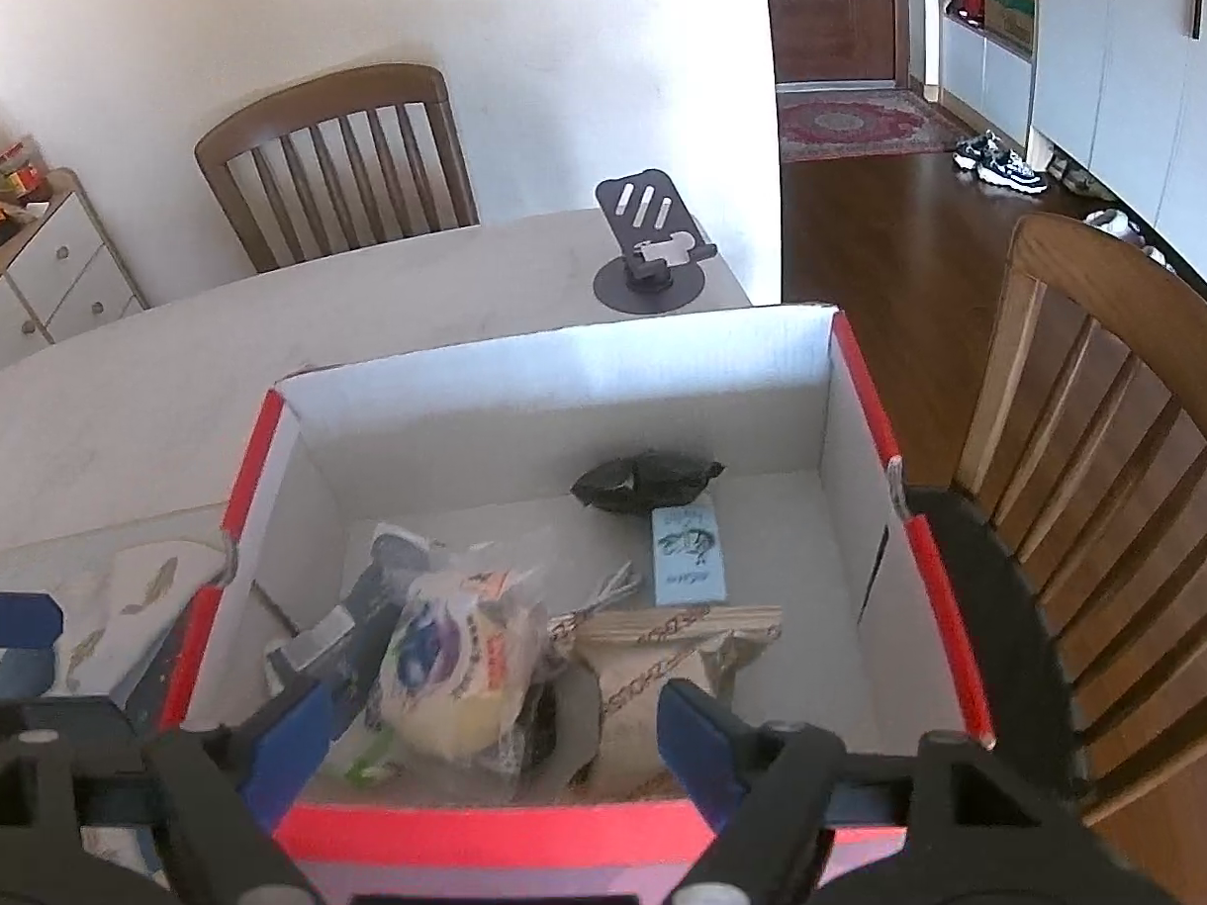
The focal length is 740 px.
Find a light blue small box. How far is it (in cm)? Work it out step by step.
Position in the image: (687, 557)
Opposite edges: (652, 553), (721, 548)
Span in pixels = √((721 − 652)² + (553 − 548)²) = 69 px
Real span ≈ 3.1 cm
Depth = focal length × real span ÷ span in pixels = 740 × 3.1 ÷ 69 = 33.2 cm
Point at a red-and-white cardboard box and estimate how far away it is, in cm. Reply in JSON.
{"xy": [870, 399], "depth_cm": 27.1}
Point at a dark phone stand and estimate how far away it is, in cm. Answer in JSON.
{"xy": [647, 250], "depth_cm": 46.7}
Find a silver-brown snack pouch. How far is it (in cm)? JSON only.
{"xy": [672, 646], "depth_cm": 27.5}
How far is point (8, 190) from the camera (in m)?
1.060
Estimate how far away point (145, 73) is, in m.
1.023
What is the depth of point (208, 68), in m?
1.037
